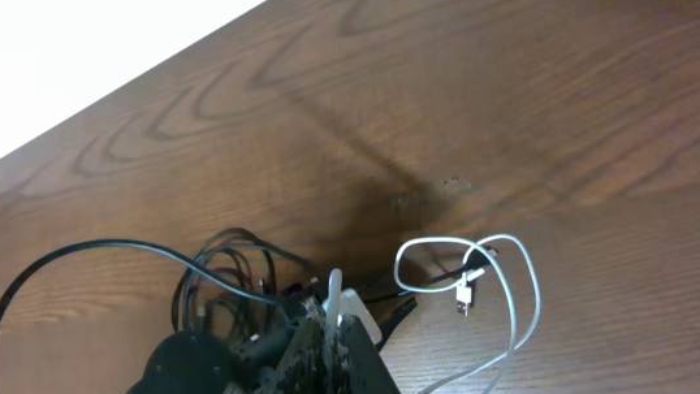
For the surface at [299, 112] versus the surface at [501, 65], the deeper object is the surface at [299, 112].
The surface at [285, 89] and the surface at [359, 98] are 4.1 inches apart.
Relative to the camera, the surface at [384, 152] sits at a depth of 17.8 inches.
The distance of the surface at [384, 152] from the surface at [299, 112] is about 4.8 inches.
The real-world distance between the surface at [214, 211] and the surface at [501, 65] is approximately 14.9 inches.
The surface at [359, 98] appears at a camera distance of 18.6 inches.
